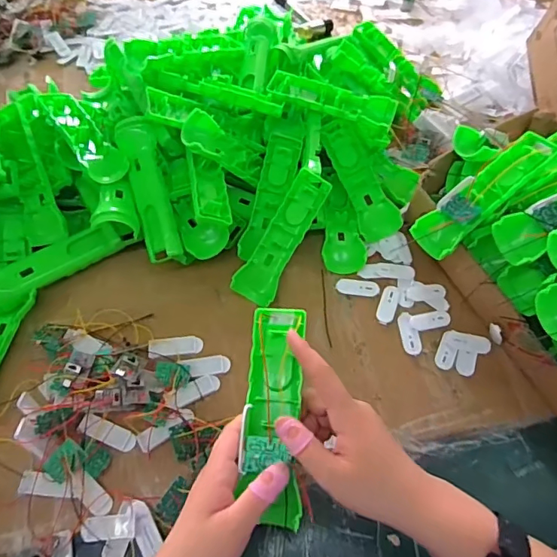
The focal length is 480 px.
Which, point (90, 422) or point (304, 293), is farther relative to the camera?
point (304, 293)

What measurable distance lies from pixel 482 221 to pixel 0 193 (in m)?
0.537

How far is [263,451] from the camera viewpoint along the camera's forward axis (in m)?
0.356

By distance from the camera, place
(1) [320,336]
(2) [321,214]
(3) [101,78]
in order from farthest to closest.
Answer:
(3) [101,78]
(2) [321,214]
(1) [320,336]

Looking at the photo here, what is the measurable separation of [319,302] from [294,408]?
0.202m

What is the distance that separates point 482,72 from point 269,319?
600 millimetres

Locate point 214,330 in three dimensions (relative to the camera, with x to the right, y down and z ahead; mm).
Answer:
(-72, 59, 544)

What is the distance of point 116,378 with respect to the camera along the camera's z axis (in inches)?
18.97

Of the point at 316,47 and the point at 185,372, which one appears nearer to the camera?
the point at 185,372

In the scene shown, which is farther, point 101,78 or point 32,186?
point 101,78

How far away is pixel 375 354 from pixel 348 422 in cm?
19.4

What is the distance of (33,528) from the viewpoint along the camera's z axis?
17.49 inches

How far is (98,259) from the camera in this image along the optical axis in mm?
592

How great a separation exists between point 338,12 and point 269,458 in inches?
32.27

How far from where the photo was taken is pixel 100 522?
1.460 feet

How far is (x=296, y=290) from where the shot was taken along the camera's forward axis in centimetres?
56.2

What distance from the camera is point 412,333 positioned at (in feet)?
1.744

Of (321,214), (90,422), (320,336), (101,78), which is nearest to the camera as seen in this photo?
(90,422)

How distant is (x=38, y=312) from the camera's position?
1.841 feet

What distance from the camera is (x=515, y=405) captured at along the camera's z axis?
494 mm

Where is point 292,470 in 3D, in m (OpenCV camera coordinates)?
(0.010, 0.141, 0.350)

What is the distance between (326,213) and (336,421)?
12.51 inches

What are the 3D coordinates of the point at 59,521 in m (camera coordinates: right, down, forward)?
(-0.203, 0.225, 0.446)
